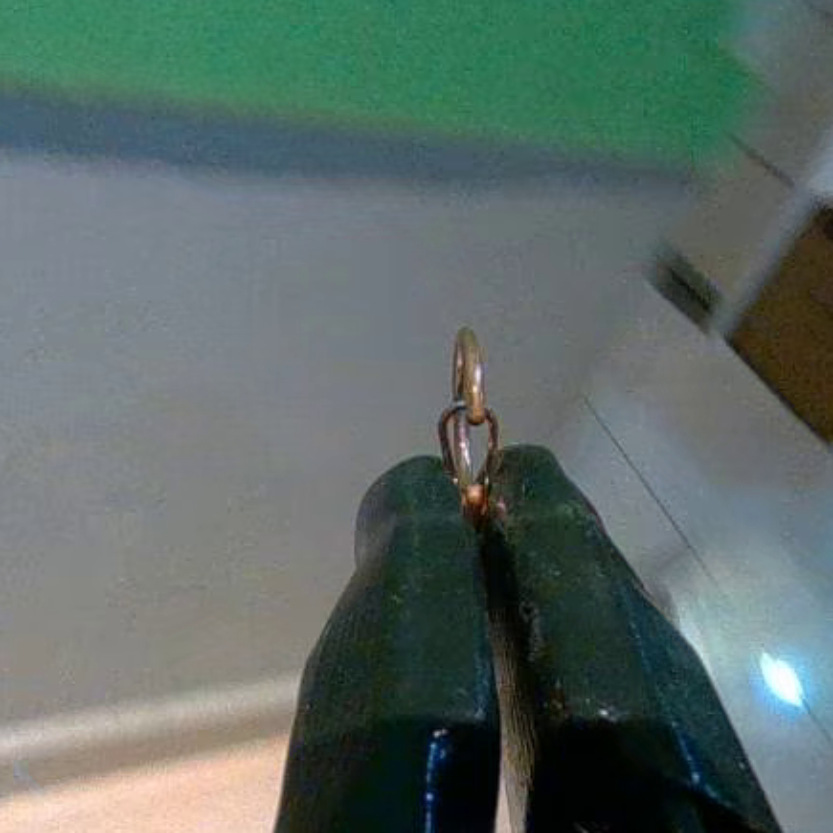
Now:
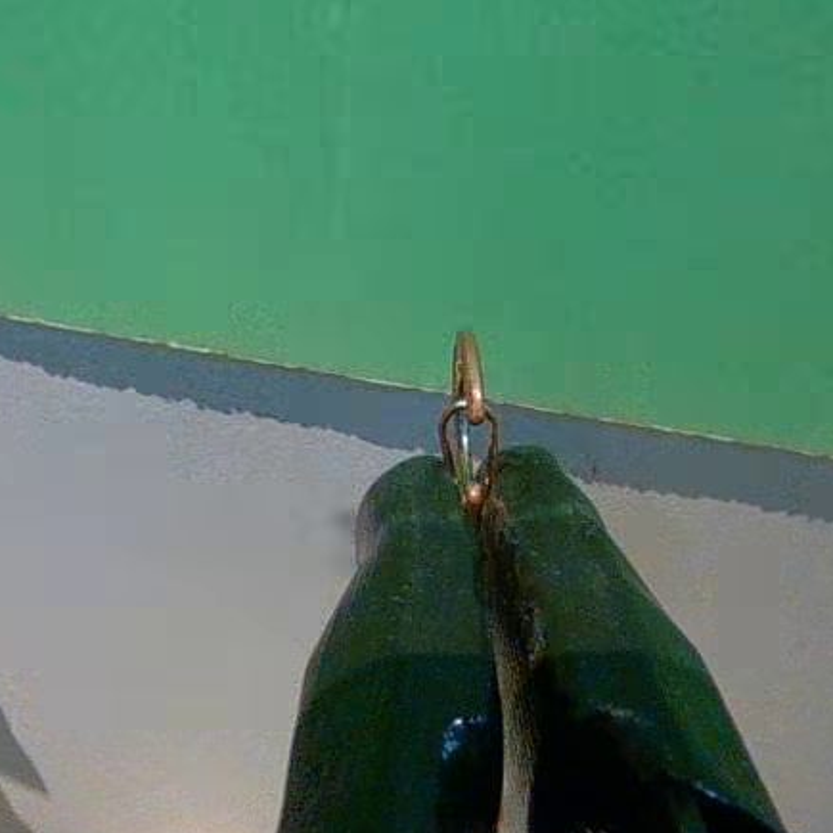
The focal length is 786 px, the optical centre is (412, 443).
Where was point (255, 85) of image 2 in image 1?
out of view
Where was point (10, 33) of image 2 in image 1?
out of view
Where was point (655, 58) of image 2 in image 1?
out of view
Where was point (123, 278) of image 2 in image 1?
[19, 64]
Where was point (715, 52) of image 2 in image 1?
out of view
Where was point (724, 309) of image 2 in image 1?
[347, 61]
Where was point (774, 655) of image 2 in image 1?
[433, 310]
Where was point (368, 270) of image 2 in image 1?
[163, 50]
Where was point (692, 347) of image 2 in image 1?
[337, 85]
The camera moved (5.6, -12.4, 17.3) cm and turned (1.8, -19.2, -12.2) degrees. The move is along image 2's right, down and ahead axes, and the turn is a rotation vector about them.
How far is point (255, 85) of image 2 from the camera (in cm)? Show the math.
Same point in image 1: out of view, so can't triangulate
Depth: about 15.1 cm
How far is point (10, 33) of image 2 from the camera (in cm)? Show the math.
Same point in image 1: out of view, so can't triangulate
Depth: about 14.7 cm
